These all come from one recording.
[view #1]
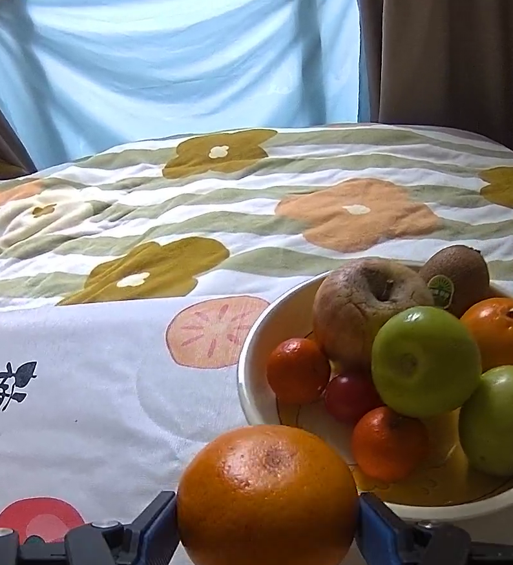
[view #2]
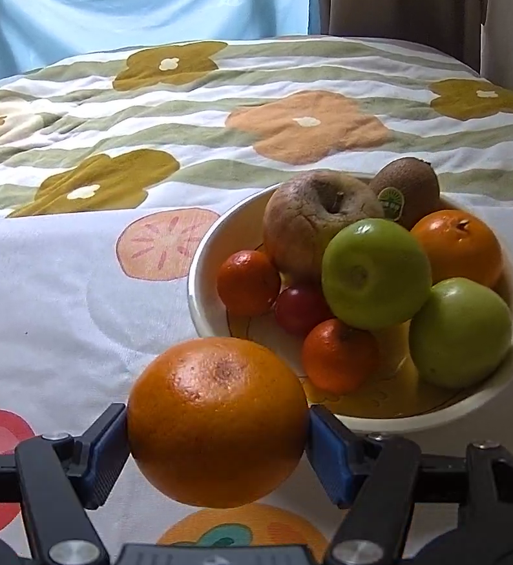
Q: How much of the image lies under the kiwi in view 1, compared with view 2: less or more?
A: less
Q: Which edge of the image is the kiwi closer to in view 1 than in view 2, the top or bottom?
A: bottom
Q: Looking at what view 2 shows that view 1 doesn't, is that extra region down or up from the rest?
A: down
